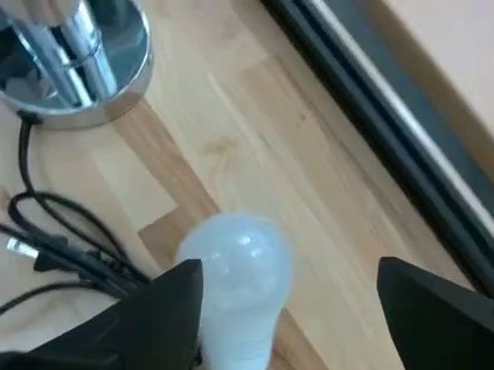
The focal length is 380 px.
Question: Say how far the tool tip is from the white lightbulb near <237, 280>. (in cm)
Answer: 5.6 cm

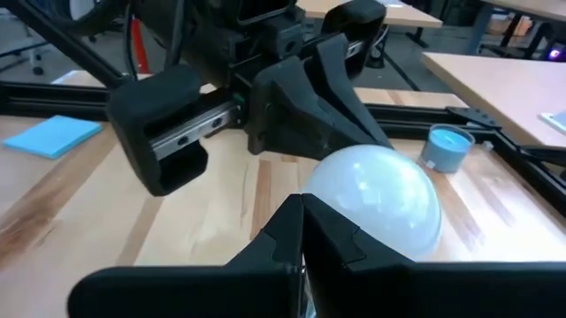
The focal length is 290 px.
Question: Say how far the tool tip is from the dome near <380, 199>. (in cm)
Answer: 3.0 cm

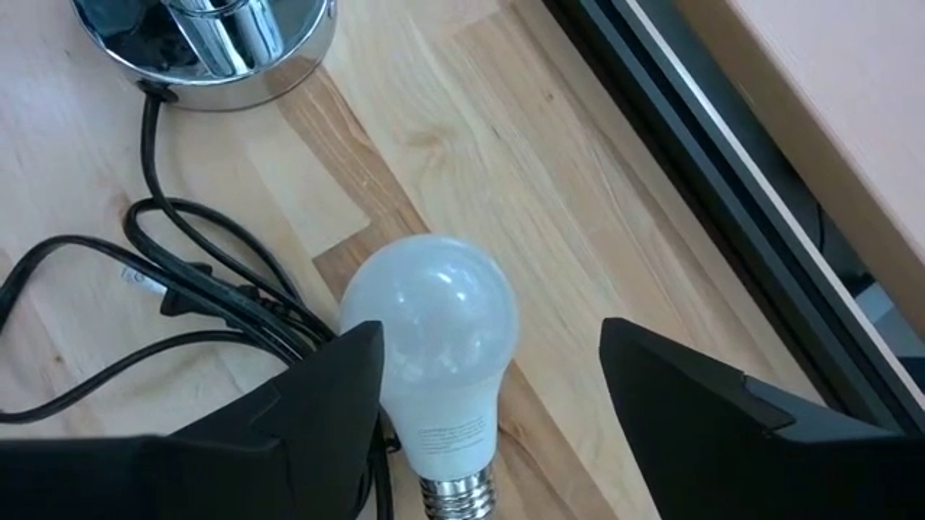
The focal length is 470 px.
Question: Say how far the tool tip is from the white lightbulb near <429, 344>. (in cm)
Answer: 3.3 cm

